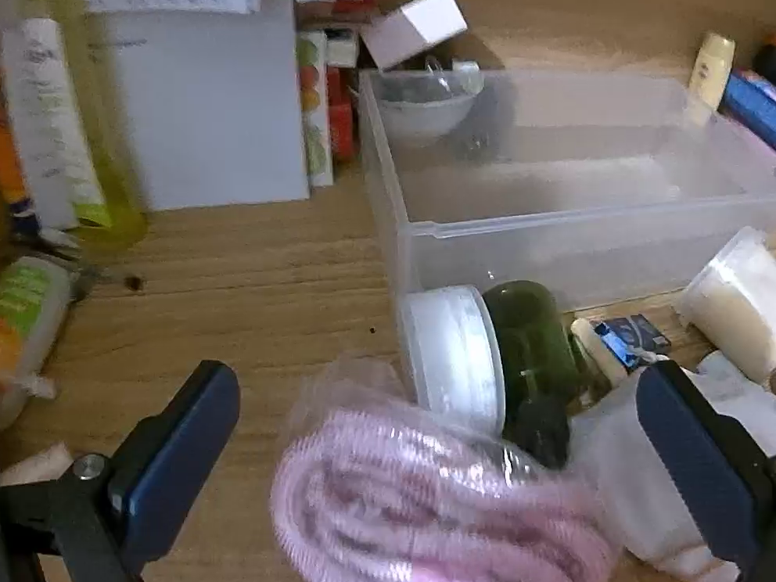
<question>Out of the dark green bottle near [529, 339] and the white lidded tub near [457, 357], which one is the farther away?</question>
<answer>dark green bottle</answer>
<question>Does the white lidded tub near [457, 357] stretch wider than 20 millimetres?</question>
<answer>Yes</answer>
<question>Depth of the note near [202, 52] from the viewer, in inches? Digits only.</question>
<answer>9.5</answer>
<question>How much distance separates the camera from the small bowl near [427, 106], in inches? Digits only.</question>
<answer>12.4</answer>
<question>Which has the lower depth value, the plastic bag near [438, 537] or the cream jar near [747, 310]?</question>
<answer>plastic bag</answer>
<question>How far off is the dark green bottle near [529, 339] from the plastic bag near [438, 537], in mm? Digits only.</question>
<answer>89</answer>
